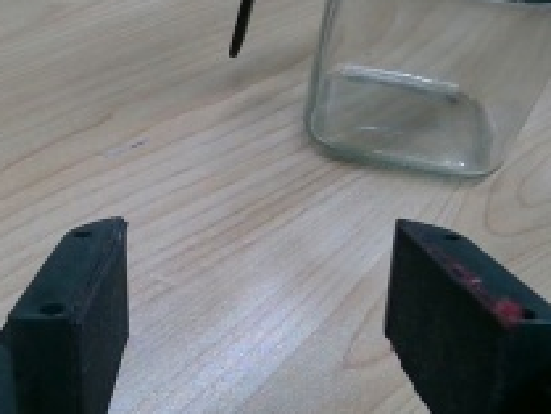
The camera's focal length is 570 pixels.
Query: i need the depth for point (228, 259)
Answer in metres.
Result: about 0.169 metres
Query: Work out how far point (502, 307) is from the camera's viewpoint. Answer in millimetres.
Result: about 76 millimetres
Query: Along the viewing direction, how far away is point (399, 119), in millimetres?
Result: about 196 millimetres
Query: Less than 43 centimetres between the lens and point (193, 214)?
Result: yes
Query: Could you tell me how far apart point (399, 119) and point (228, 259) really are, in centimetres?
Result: about 7.5 centimetres
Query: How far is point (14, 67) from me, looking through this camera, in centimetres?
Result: about 23.1 centimetres
